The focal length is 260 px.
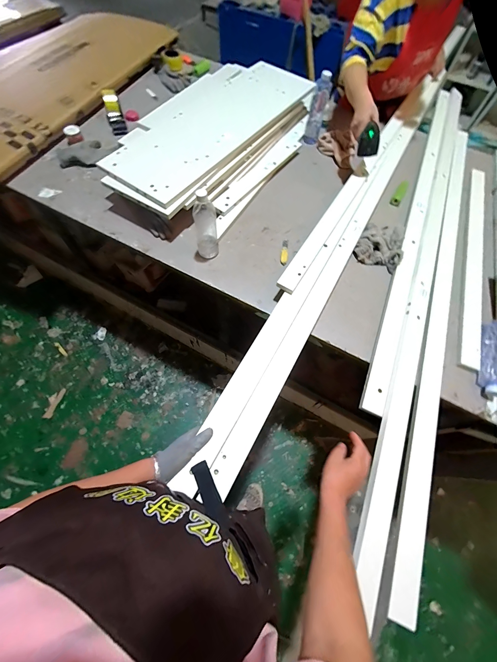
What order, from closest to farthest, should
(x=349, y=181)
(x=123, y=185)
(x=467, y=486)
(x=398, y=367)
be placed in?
(x=398, y=367)
(x=123, y=185)
(x=349, y=181)
(x=467, y=486)

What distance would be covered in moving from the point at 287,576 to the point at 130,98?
2.085 meters

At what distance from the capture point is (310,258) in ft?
2.524

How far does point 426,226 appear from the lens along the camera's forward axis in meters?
0.902

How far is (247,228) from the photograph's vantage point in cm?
88.5

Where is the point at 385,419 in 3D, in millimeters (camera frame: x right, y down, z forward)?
(326, 210, 626)

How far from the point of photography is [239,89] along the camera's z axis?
100.3 centimetres

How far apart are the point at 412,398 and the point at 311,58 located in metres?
2.434

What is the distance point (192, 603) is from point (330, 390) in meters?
1.084

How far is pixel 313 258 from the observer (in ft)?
2.543

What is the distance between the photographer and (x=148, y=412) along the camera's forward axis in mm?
1358

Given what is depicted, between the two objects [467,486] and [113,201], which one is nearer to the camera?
[113,201]

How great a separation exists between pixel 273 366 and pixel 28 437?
1347mm

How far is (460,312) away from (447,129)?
2.983ft

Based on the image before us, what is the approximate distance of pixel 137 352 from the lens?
1.489 metres

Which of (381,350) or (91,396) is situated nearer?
(381,350)

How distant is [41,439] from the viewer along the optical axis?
1271 millimetres

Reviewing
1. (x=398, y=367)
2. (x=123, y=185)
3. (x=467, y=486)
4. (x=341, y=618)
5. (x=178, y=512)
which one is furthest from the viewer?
(x=467, y=486)

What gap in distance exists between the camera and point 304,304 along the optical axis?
725 millimetres

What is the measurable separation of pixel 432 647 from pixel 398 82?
2.177 meters

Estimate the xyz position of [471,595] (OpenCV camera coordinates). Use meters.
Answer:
(0.896, 1.066, 1.064)

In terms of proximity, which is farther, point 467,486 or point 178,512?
point 467,486

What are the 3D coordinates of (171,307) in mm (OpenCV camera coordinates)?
(-375, -116, 1281)
